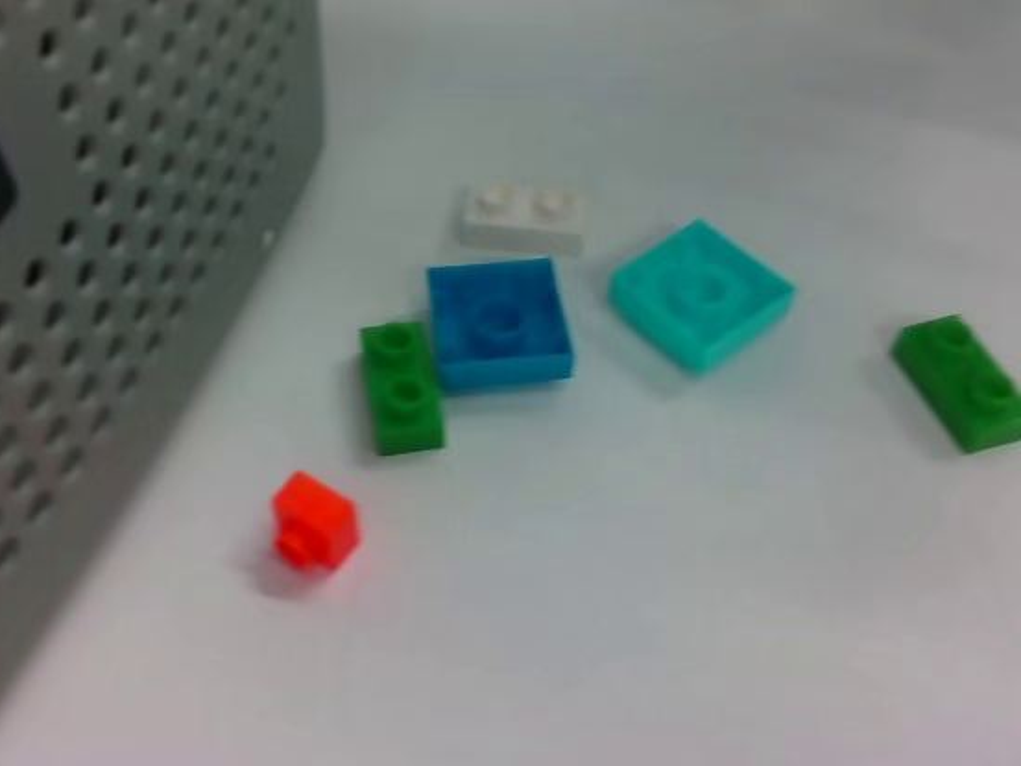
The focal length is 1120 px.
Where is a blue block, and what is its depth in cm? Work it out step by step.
Location: (499, 322)
Edge pixels: (432, 332), (566, 315)
Apparent size = sqrt((566 - 432)^2 + (332 - 315)^2) = 135 px
Physical size ≈ 3.2 cm
Distance from the camera = focal length * physical size / apparent size = 1120 * 3.2 / 135 = 26.5 cm
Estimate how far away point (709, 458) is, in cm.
25.3
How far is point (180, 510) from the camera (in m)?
0.248
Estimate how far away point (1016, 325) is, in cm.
27.4
